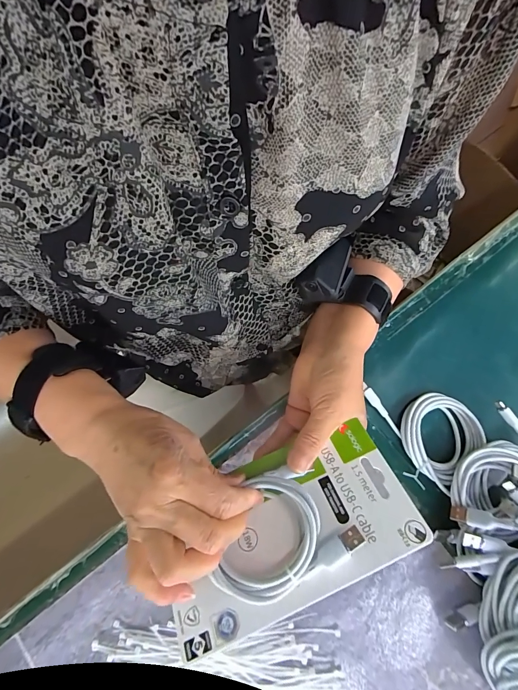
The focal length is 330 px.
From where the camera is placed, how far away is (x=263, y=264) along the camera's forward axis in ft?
0.78

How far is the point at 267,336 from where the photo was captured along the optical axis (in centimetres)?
33.9

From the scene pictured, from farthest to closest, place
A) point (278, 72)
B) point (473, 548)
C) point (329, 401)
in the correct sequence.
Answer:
point (473, 548) > point (329, 401) > point (278, 72)

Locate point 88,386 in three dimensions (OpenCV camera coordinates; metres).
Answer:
(-0.131, 0.032, 0.256)

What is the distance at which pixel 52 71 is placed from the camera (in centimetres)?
13.4

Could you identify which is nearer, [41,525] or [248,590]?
[248,590]

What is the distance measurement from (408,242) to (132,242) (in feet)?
0.83

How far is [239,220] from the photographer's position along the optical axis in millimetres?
199

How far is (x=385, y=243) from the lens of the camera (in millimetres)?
317

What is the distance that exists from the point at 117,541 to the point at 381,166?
36.8 cm

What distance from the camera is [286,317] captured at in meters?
0.34

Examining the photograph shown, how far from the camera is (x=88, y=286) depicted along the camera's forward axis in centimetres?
20.6

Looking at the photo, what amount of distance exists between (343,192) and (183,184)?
9.3 centimetres

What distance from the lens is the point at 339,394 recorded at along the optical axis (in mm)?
265

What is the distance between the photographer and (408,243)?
1.039 feet

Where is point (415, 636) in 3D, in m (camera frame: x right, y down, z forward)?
(0.139, 0.259, 0.293)

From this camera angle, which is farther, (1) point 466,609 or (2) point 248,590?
(1) point 466,609

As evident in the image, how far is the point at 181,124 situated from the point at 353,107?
0.280 feet

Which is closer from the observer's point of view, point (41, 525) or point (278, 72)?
point (278, 72)

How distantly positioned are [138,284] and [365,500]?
21.8 cm

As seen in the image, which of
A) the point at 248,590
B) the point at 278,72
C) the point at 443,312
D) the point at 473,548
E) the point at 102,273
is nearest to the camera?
the point at 278,72

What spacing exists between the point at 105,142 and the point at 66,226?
47 mm

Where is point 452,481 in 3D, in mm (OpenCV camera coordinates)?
(184, 130, 315)
